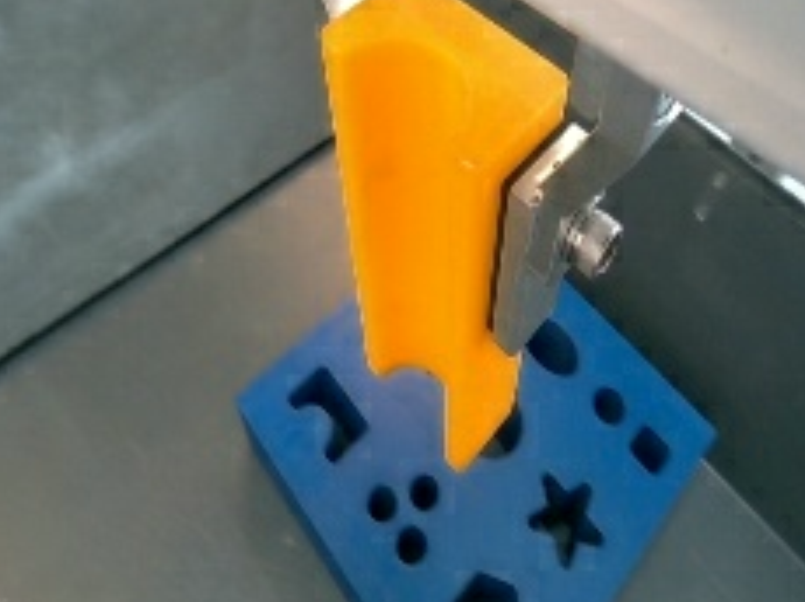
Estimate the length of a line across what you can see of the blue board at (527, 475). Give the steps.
Real size ≈ 24.1 cm
Edges: (348, 591), (669, 385)
Size in the image = √((669 − 348)² + (591 − 385)²) = 381 px
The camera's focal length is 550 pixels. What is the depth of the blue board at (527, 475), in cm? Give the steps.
Depth = focal length × real size / size in the image = 550 × 24.1 / 381 = 34.8 cm
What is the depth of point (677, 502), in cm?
39.7
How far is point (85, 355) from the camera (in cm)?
42.9
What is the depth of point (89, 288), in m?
0.444
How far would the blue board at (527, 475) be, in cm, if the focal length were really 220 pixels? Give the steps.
Depth = focal length × real size / size in the image = 220 × 24.1 / 381 = 13.9 cm
